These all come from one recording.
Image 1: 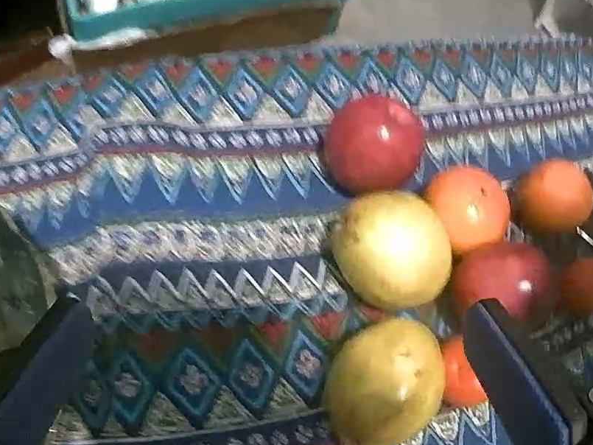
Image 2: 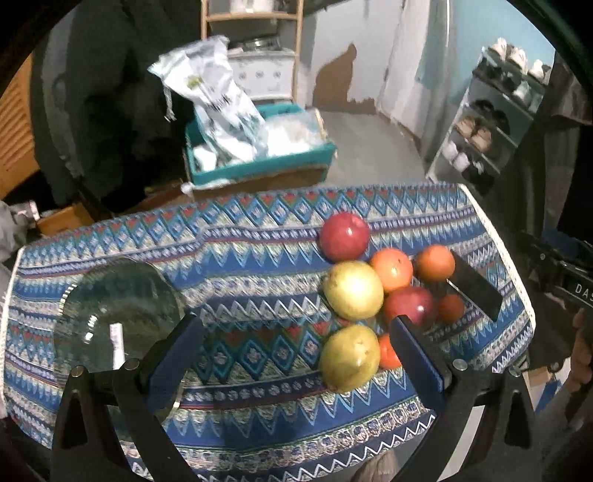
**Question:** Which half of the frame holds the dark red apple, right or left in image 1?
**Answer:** Right.

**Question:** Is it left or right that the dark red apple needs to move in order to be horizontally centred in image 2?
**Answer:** Left.

